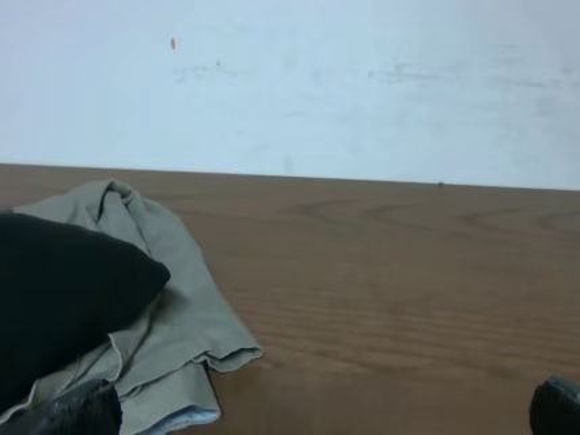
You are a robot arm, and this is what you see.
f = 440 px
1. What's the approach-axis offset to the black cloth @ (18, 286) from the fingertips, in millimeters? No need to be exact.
approximately 154 millimeters
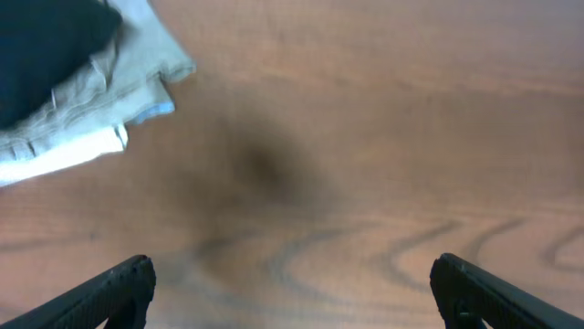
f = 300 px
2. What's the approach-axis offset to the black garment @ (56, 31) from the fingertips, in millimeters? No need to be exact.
approximately 217 millimeters
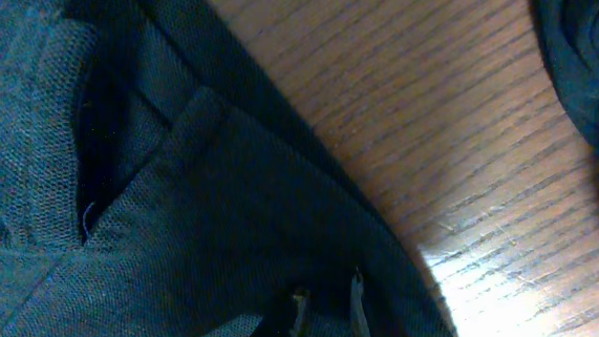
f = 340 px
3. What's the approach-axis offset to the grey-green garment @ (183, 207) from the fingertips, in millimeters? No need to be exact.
approximately 9 millimeters
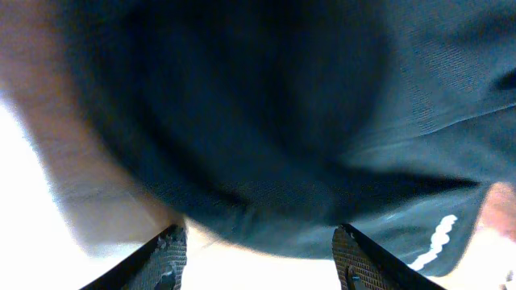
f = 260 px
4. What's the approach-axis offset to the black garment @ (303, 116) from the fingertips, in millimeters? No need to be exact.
approximately 17 millimeters
